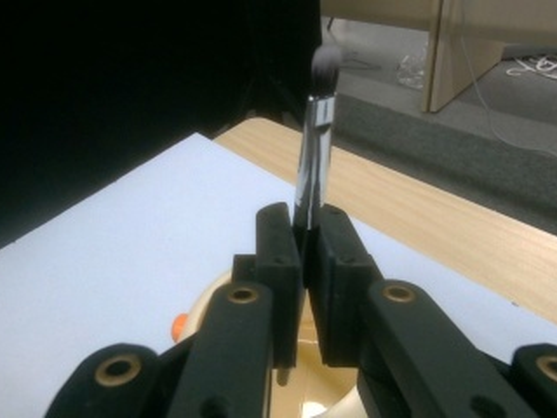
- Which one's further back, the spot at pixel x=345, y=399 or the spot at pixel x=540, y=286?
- It would be the spot at pixel x=540, y=286.
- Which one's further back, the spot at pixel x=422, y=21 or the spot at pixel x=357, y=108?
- It would be the spot at pixel x=357, y=108.
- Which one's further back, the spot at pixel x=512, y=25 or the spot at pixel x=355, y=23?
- It would be the spot at pixel x=355, y=23.
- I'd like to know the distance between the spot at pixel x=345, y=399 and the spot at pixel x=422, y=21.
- roughly 1.69 metres
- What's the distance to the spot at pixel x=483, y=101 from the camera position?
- 1.71 metres.
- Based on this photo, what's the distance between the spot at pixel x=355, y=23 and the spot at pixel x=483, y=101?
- Approximately 1.26 metres.
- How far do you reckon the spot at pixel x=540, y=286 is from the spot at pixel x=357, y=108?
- approx 1.65 metres
